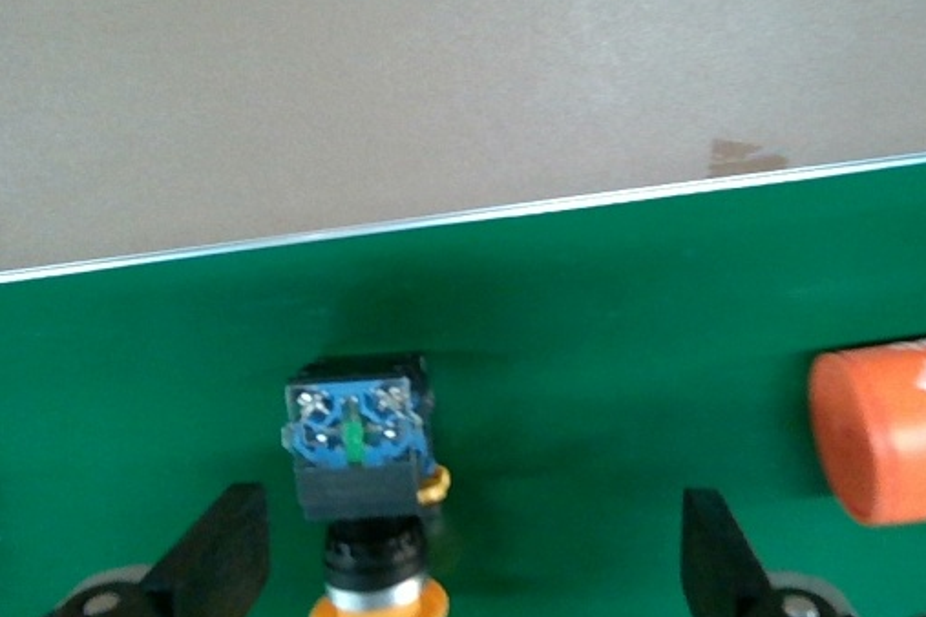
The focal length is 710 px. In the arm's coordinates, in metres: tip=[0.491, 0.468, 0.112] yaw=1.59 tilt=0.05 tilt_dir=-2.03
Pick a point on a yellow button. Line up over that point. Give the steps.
Yellow button: at (364, 459)
Where the gripper would land: (496, 434)
Error right in the picture: about -0.031 m
Error up in the picture: about 0.006 m (as if seen from straight overhead; perspective puts the point's pixel below the landing spot)
Picture right, in the arm's axes = (cos(yaw), sin(yaw)) = (cos(1.59), sin(1.59)) = (-0.019, 1.000)
Picture up, in the arm's axes = (-sin(yaw), cos(yaw)) = (-1.000, -0.019)
Move = error right * picture right + error up * picture up = -0.031 * (-0.019, 1.000) + 0.006 * (-1.000, -0.019) = (-0.005, -0.031) m
New position = tip + move = (0.491, 0.468) + (-0.005, -0.031) = (0.486, 0.437) m
Length of the move = sqrt((-0.005)^2 + (-0.031)^2) = 0.031 m
Already lined up (within 0.02 m)? 0.031 >= 0.02, so no
